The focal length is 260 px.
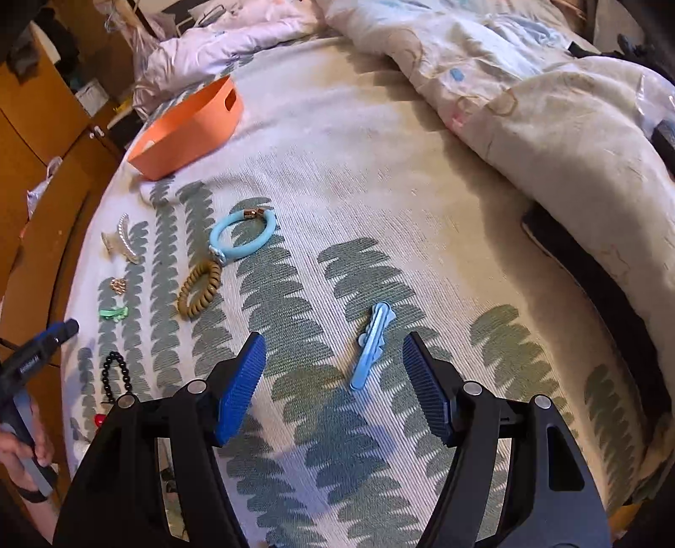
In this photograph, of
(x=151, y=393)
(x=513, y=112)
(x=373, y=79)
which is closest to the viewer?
(x=513, y=112)

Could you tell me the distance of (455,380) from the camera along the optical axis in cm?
7.4

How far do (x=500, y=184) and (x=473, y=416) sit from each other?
0.709 feet

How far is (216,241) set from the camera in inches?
8.29

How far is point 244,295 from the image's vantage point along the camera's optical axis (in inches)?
7.34

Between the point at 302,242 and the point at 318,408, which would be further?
the point at 302,242

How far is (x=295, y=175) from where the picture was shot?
252mm

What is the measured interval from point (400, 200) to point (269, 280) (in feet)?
0.411

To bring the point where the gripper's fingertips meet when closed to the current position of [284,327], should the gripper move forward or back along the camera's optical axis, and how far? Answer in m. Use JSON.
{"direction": "forward", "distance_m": 0.040}

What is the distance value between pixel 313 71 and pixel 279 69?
4.47 inches

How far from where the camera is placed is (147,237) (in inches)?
11.51

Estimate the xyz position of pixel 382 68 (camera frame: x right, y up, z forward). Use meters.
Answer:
(0.084, 0.341, 0.340)

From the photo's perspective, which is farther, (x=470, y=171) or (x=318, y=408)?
(x=470, y=171)

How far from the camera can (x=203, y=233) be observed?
0.806 feet

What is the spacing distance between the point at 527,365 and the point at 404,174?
0.622ft

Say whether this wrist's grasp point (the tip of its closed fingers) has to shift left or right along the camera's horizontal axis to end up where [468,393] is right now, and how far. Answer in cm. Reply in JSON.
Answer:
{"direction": "right", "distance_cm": 4.0}

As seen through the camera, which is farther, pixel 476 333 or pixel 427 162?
pixel 427 162

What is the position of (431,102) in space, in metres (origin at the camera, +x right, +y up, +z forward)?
(0.116, 0.198, 0.246)

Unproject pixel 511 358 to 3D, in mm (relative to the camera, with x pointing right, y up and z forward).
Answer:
(117, -58, 136)

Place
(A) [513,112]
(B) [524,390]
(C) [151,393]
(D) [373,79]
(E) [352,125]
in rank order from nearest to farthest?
(B) [524,390] < (A) [513,112] < (C) [151,393] < (E) [352,125] < (D) [373,79]

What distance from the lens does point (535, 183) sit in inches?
6.08

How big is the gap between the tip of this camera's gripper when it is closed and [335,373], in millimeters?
36

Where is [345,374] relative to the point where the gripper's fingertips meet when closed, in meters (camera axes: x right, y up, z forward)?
(0.007, -0.027, 0.022)

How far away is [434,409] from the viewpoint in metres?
0.069

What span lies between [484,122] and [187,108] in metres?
0.462

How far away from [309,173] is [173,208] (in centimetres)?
18.6

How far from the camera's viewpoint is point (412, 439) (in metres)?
0.126
